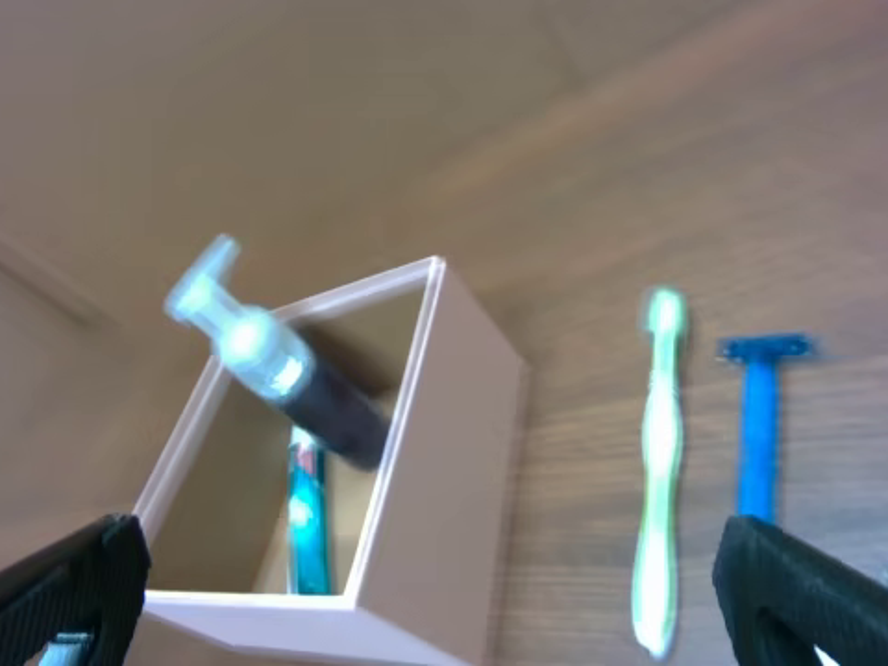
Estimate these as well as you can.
Is the x-value of the green toothbrush at (x=655, y=567) larger than that of the bottle at (x=265, y=354) in the image?

yes

Reading the scene right to left like a line of text, which comes first, the bottle at (x=265, y=354) or the green toothbrush at (x=655, y=567)?

the green toothbrush

